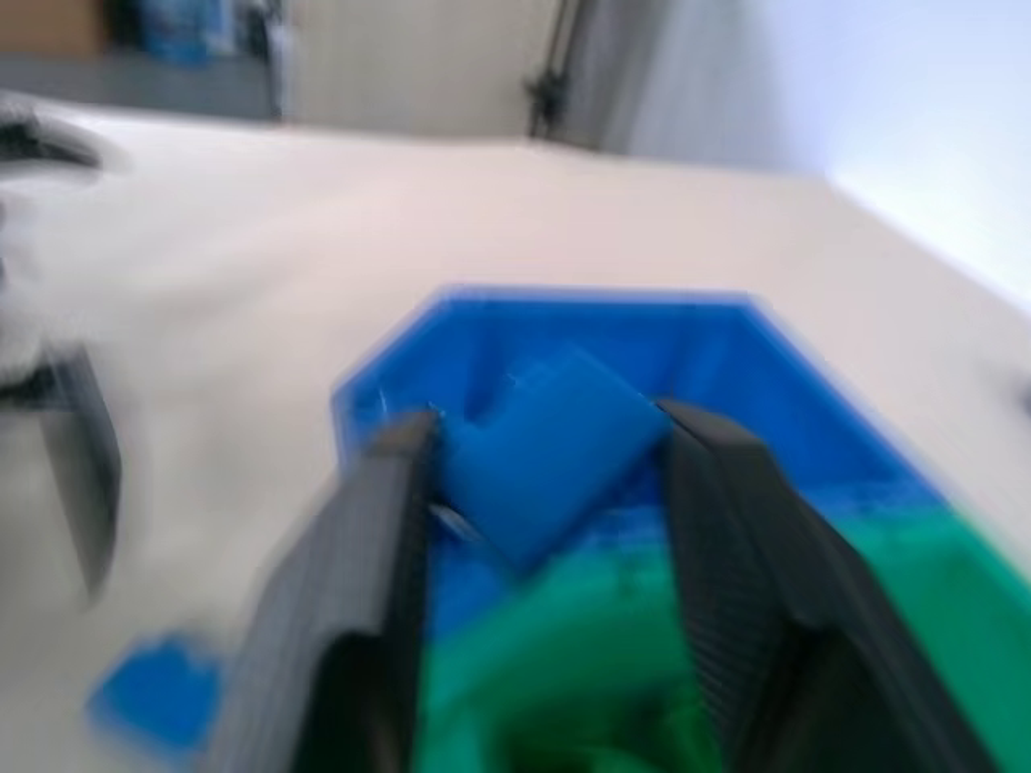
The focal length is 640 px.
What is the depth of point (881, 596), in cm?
6.2
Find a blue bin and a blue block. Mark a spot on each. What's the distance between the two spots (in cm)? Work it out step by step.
Blue bin: pixel (711, 353), depth ~ 28.6 cm
Blue block: pixel (571, 430), depth ~ 9.0 cm
Gap in the image plane ~ 8.5 cm
Depth gap = 28.6 - 9.0 = 19.6 cm
Straight-line distance = sqrt(gap in the image plane**2 + depth gap**2) = sqrt(8.5**2 + 19.6**2) = 21.4 cm
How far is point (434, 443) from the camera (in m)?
0.09
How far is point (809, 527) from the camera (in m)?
0.07
